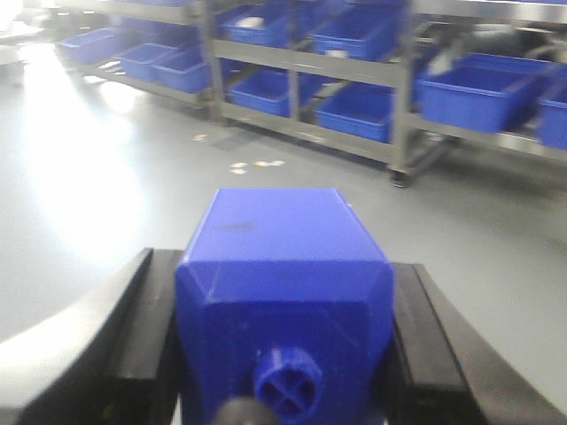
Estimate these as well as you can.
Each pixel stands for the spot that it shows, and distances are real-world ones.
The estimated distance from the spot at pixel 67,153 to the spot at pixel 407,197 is 1988 millimetres.
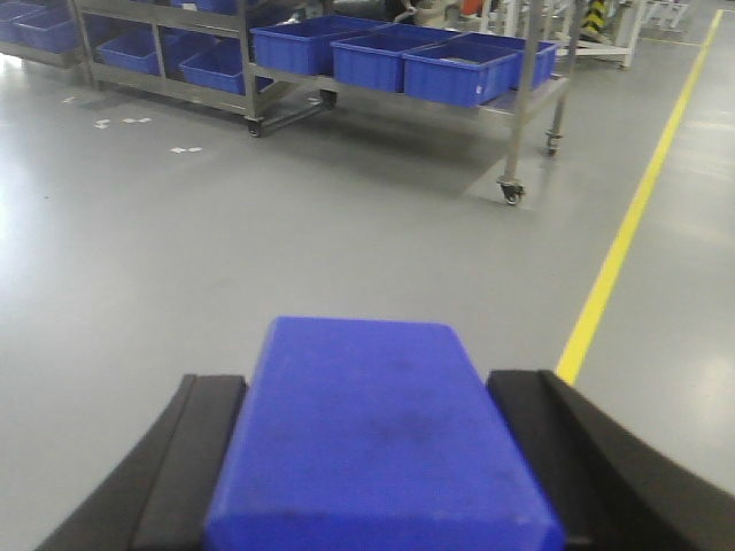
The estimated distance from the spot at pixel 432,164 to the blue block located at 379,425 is 2761 millimetres.
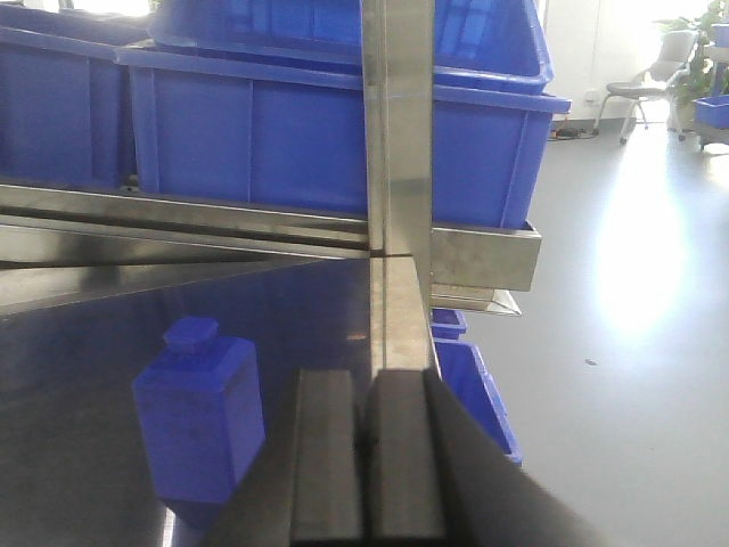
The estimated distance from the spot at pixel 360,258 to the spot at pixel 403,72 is 190 millimetres.
